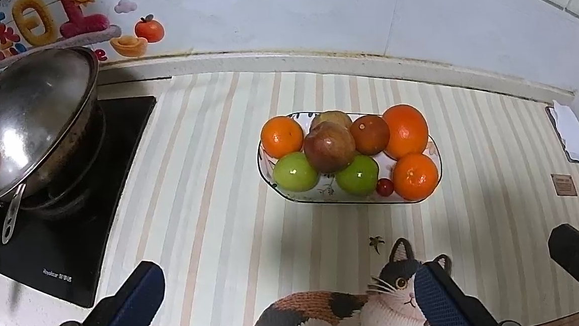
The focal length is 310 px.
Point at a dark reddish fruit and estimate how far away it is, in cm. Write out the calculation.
Location: (369, 134)
Endpoints: (365, 116), (377, 154)
Size in pixels = sqrt((377 - 365)^2 + (154 - 116)^2) = 40 px
True size: about 5.2 cm
Distance = focal length * true size / size in pixels = 310 * 5.2 / 40 = 40.3 cm
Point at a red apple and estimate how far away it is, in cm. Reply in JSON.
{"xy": [330, 147], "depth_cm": 35.5}
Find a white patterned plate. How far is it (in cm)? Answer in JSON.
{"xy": [265, 170], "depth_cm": 42.6}
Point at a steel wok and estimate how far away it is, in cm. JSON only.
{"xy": [30, 129], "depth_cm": 30.2}
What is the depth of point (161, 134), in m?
0.497
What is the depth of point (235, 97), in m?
0.535
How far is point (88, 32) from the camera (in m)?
0.475
